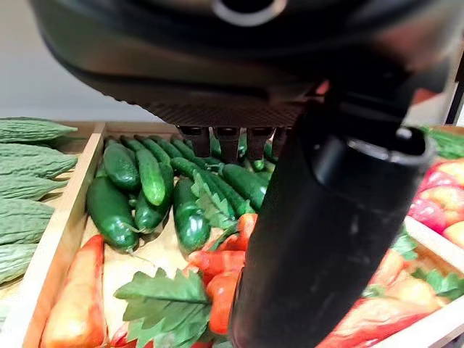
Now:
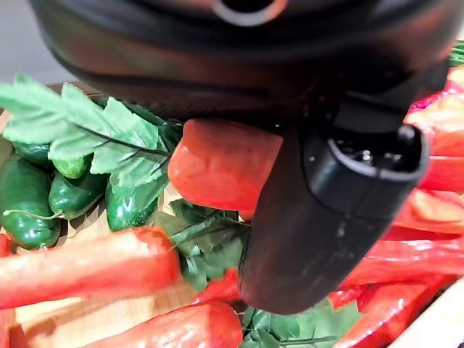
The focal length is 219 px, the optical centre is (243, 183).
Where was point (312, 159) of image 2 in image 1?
on the gripper
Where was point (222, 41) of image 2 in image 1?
on the gripper
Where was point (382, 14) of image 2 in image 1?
on the gripper
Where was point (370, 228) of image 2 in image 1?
on the gripper
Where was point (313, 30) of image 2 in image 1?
on the gripper
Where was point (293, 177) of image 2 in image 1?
on the gripper
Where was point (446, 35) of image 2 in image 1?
on the gripper
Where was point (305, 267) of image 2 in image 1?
on the gripper
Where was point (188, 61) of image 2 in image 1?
on the gripper
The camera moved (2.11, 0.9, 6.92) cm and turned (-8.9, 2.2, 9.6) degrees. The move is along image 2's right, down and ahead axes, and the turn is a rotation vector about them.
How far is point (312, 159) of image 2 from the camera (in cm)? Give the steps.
Match in image 1: it moves with the camera, so can't triangulate
Depth by eye ≈ 5.4 cm
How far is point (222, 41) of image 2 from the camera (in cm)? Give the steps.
Match in image 1: it moves with the camera, so can't triangulate
Depth by eye ≈ 4.5 cm
